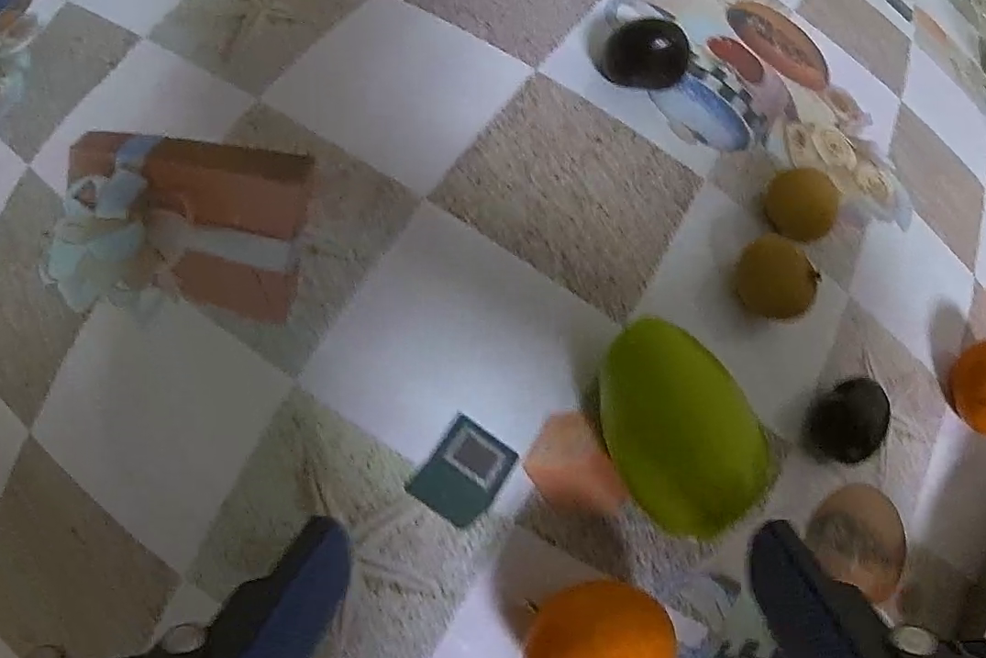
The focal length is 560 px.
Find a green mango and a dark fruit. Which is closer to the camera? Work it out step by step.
Green mango: pixel (681, 429), depth ≈ 12.3 cm
Dark fruit: pixel (645, 52), depth ≈ 15.4 cm
Depths: 12.3 < 15.4
Closer: green mango
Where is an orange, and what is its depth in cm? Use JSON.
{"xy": [599, 644], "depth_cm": 11.1}
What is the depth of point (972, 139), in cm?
22.2
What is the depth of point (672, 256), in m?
0.17
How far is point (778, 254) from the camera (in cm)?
14.9
